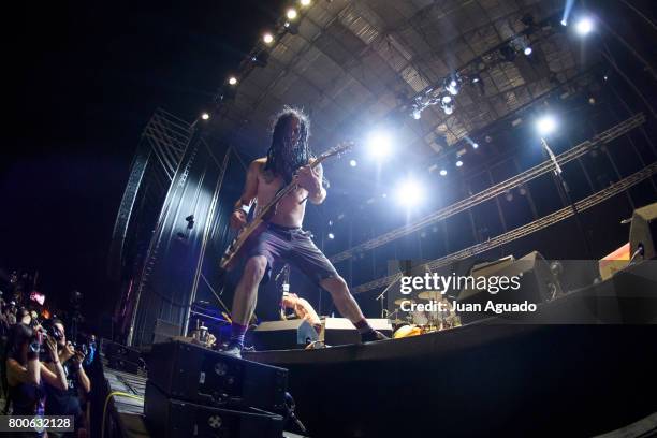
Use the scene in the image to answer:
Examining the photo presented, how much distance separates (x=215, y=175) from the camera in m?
11.4

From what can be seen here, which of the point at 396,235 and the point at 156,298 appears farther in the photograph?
the point at 396,235

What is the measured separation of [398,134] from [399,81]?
5.66 ft

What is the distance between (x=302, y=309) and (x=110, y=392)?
404cm

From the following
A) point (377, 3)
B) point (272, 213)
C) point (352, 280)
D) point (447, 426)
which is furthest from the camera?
point (352, 280)

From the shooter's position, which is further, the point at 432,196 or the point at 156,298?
the point at 432,196

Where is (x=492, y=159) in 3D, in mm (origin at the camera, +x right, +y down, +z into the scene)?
(5064, -1843, 10523)

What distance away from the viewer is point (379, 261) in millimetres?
12094

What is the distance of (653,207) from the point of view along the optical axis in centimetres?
189

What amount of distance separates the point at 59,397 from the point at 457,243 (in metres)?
9.61

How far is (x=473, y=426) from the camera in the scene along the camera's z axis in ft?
5.36

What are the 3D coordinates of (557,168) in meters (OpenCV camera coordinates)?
(3.65, -0.81, 5.42)

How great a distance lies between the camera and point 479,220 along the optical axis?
10.1 metres

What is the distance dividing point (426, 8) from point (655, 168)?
605 centimetres

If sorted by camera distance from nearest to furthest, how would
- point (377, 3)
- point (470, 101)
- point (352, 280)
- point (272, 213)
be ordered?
point (272, 213)
point (377, 3)
point (470, 101)
point (352, 280)

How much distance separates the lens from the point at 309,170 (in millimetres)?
2906

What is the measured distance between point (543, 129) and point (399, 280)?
5.97 metres

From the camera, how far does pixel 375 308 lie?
11.1 m

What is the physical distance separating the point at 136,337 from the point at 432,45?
10385 millimetres

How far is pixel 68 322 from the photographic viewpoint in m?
9.45

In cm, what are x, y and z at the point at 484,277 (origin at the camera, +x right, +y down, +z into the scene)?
(127, 48, 277)

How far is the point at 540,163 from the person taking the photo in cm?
914

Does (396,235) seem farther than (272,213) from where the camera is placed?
Yes
